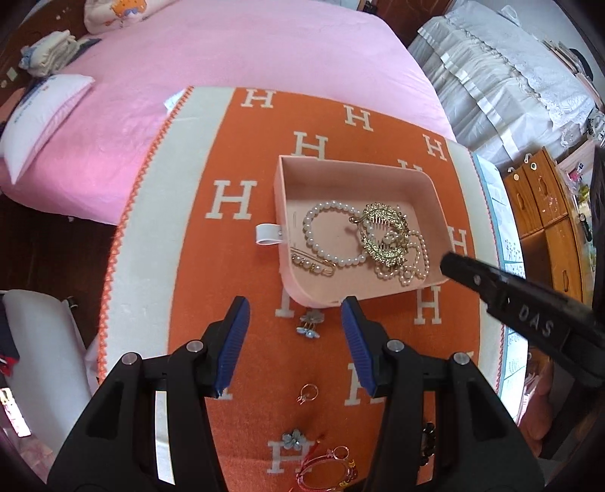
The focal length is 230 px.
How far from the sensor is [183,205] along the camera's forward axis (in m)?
0.217

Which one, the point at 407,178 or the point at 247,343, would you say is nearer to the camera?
the point at 247,343

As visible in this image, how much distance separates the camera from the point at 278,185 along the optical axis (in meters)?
0.205

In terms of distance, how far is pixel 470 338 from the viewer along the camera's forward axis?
22.5 cm

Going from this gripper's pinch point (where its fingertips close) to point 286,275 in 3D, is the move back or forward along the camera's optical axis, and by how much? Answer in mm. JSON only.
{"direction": "forward", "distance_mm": 55}

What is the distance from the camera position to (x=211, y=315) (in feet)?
0.619

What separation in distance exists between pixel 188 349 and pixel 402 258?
22.2 centimetres

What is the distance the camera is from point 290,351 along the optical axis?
0.190 metres

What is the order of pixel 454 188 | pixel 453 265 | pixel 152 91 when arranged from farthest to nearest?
pixel 152 91, pixel 454 188, pixel 453 265

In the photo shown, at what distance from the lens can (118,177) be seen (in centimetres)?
37.4

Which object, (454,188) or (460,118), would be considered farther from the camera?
(460,118)

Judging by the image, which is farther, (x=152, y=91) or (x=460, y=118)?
(x=460, y=118)

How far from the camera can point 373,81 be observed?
0.596m

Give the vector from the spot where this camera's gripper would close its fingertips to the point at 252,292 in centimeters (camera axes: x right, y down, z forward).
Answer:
(-3.9, 1.4, 7.2)

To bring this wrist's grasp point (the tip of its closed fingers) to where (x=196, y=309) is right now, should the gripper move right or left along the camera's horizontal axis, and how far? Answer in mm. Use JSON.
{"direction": "left", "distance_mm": 89}

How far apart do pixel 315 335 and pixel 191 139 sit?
25.7 centimetres

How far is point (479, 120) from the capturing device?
884 millimetres

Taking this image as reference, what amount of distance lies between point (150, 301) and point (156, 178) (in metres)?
0.134

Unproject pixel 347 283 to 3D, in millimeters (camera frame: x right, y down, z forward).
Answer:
(49, 44, 219)

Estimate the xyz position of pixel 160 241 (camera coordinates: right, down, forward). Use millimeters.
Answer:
(-133, 3, 200)

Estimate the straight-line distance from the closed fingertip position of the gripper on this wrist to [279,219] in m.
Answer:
0.093

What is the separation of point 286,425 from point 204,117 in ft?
1.196

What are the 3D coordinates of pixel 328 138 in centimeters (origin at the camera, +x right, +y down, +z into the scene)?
(4.1, -12.9, 28.4)

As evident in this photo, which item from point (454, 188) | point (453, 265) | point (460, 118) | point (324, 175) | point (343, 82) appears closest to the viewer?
point (453, 265)

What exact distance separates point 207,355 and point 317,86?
64.3cm

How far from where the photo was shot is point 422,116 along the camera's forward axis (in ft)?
1.907

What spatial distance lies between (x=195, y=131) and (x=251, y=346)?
0.254 meters
